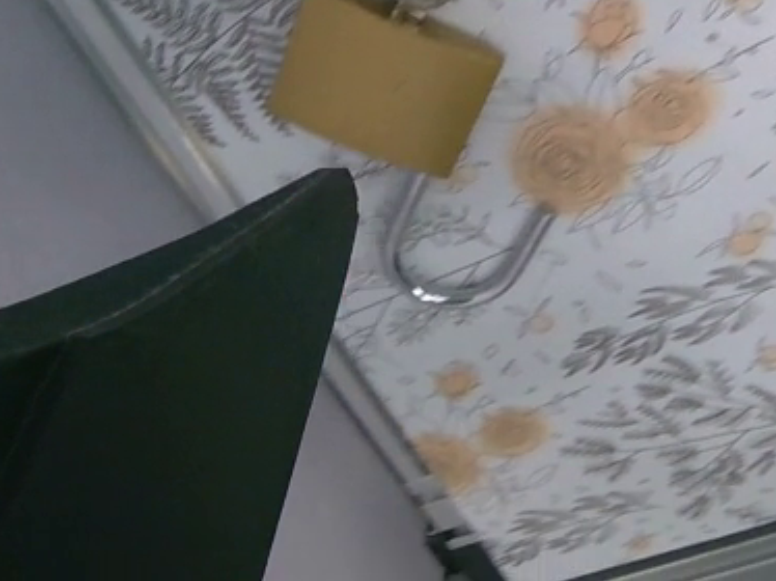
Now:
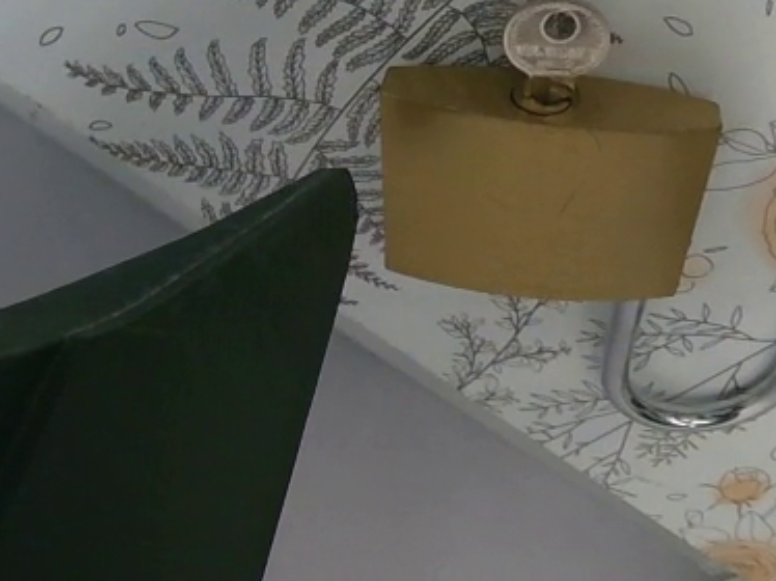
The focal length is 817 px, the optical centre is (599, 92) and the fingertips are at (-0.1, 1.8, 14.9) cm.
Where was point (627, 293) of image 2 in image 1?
[415, 164]
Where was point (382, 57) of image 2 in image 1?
out of view
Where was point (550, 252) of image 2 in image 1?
[378, 117]
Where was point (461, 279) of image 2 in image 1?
[314, 125]
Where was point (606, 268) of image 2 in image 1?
[408, 142]
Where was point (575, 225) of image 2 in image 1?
[399, 102]
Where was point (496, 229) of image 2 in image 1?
[350, 92]
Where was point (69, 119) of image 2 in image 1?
out of view
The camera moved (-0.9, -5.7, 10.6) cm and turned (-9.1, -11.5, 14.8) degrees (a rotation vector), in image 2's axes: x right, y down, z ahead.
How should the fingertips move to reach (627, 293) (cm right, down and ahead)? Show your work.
Match in image 1: (415, 164)
Lens distortion: small
Corrected for the turn = (415, 164) rotated by (9.1, 11.5, -14.8) degrees = (588, 57)
Shift in y = 57 - 293 = -236 px
Pixels from centre = 57 - 92 = -35 px
Depth = (focal length * move down - pixels from centre * move ahead) / shift = (817 * (-5.7) - (-35) * 10.6) / (-236) = (-4656.9 - (-371)) / (-236) = -4285.9 / (-236) = 18.2 cm
Right of the camera = (x - centre x) * depth / focal length = (627 - 599) * 18.2 / 817 = 0.6 cm
Down from the camera = (y - centre y) * depth / focal length = (293 - 92) * 18.2 / 817 = 4.5 cm
From the fingertips = (right, down, depth) - fingertips = (0.6, 4.5, 18.2) - (-0.1, 1.8, 14.9) = (0.7, 2.7, 3.3) cm
If I closed now, would that point be between the fingertips? no
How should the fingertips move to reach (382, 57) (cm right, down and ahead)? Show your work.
Match in image 1: out of view, so can't triangulate
Depth by eye: about 16.6 cm
Right of the camera = (x - centre x) * depth / focal length = (382 - 599) * 16.6 / 817 = -4.4 cm
Down from the camera = (y - centre y) * depth / focal length = (57 - 92) * 16.6 / 817 = -0.7 cm
From the fingertips = (right, down, depth) - fingertips = (-4.4, -0.7, 16.6) - (-0.1, 1.8, 14.9) = (-4.3, -2.5, 1.7) cm
If I closed now, would that point be between the fingertips? no
